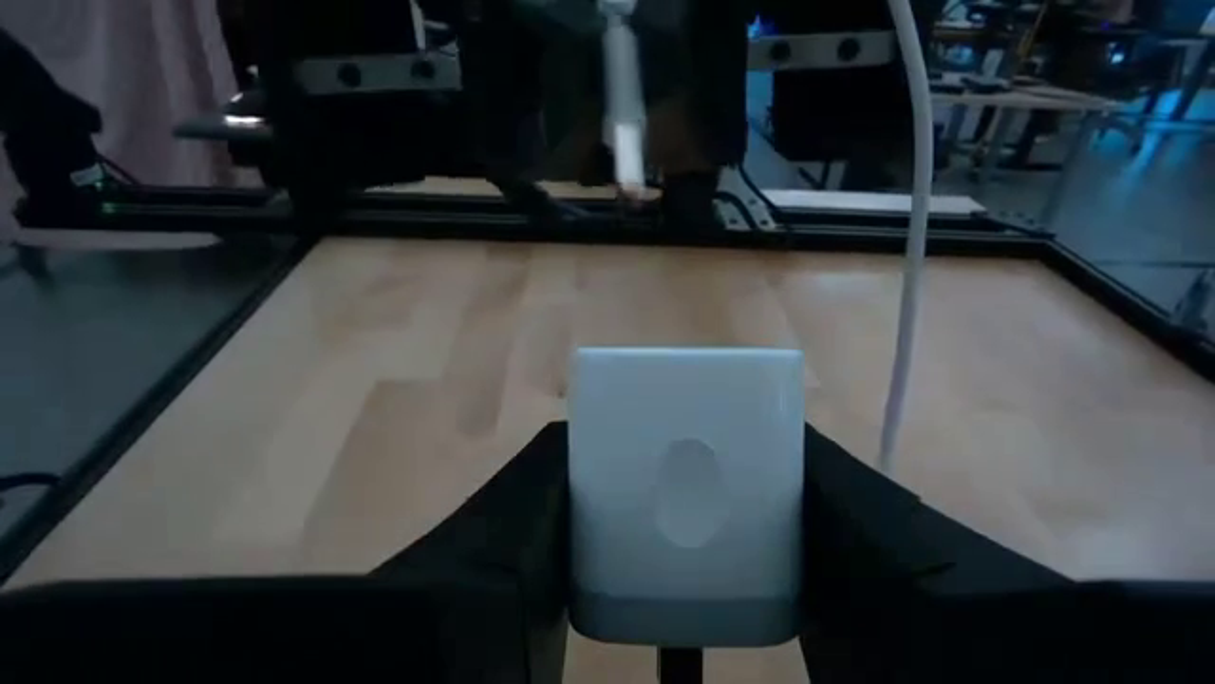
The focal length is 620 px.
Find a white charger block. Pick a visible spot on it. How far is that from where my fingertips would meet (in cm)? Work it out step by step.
Where the fingertips would meet: pixel (670, 448), depth ≈ 10.9 cm
White charger block: pixel (686, 415), depth ≈ 8.2 cm
Forward = object depth - fingertip depth = 8.2 - 10.9 = -2.7 cm
Right of the fingertips ≈ 0.0 cm
Down from the fingertips ≈ -0.9 cm
Straight-line distance = sqrt(forward^2 + right^2 + down^2) = sqrt((-2.7)^2 + 0.0^2 + (-0.9)^2) = 2.8 cm
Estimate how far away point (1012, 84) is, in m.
2.878
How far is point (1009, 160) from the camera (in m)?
3.730
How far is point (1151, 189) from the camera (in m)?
3.716
